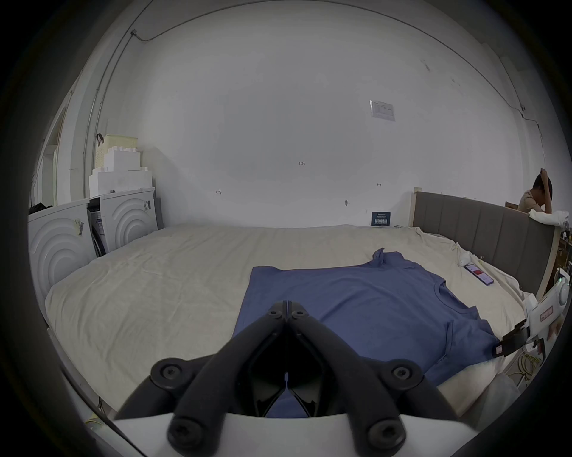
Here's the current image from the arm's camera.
<question>Check the photo: how much farther is pixel [256, 242] than pixel [308, 348]?</question>
<answer>Around 79.9 cm, I think.</answer>
<question>Give me the depth of pixel [262, 333].</question>
<answer>About 7.2 cm from the camera.</answer>
<question>Estimate the camera's range to pixel [174, 102].</question>
<answer>102.6 cm.</answer>
<question>What's the difference between how far pixel [273, 185] is and how far pixel [342, 314] is from the camera?</question>
<answer>Roughly 83.9 cm.</answer>
<question>What is the depth value of pixel [195, 95]?</question>
<answer>Estimated at 101.6 cm.</answer>
